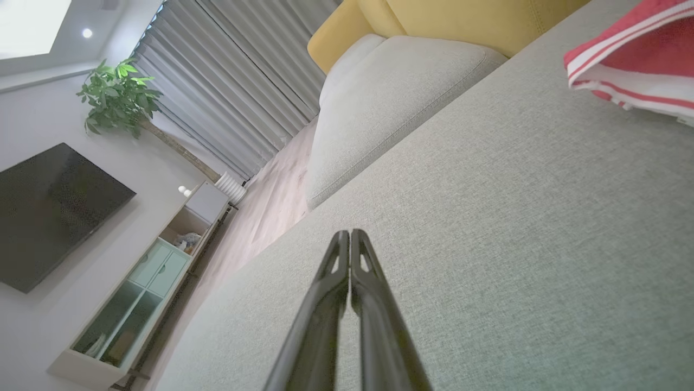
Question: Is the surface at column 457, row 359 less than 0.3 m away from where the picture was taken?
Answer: Yes

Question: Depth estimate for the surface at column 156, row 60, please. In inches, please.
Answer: 123.9 in

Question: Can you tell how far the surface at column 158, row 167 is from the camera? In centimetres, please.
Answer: 293.1 cm

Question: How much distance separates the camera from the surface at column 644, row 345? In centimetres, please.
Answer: 11.6 cm

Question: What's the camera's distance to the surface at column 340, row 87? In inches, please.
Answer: 49.4 in

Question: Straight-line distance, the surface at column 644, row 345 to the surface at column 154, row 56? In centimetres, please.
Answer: 437.2 cm

